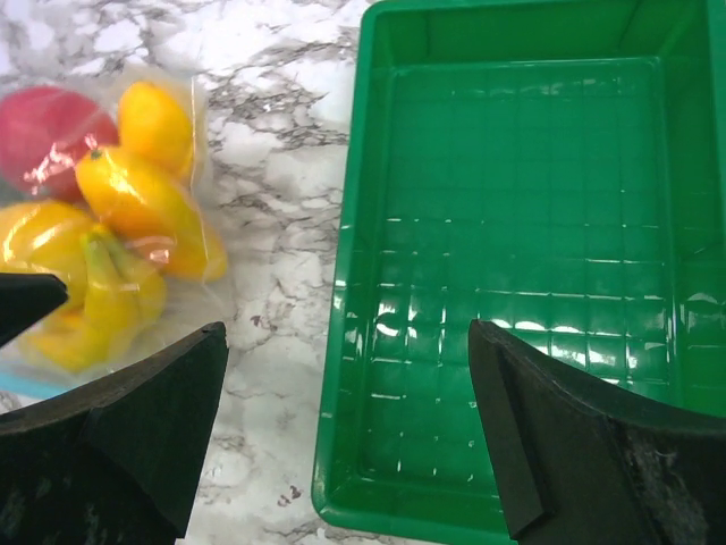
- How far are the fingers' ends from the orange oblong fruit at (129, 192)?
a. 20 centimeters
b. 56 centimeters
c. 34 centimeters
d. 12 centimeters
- a.
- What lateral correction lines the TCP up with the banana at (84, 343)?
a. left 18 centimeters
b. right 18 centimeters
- a.
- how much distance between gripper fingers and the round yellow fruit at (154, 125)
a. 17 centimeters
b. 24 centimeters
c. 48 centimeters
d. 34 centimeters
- b.
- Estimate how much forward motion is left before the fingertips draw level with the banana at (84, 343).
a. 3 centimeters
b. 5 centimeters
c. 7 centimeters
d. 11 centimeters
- c.
